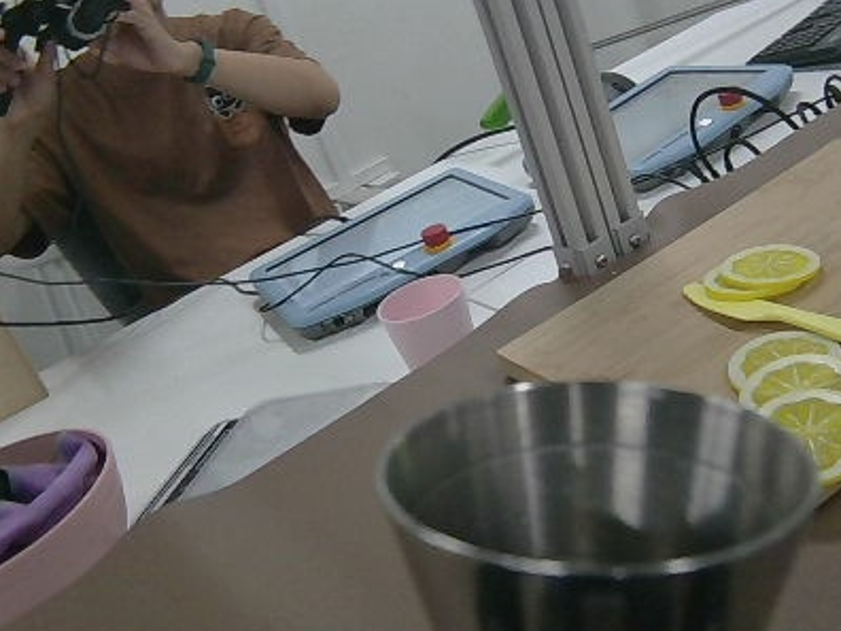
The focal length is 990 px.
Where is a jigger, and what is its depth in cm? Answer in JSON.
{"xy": [599, 534], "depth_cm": 12.8}
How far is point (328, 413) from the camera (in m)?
0.782
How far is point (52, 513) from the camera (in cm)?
66.3
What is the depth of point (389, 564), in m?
0.488
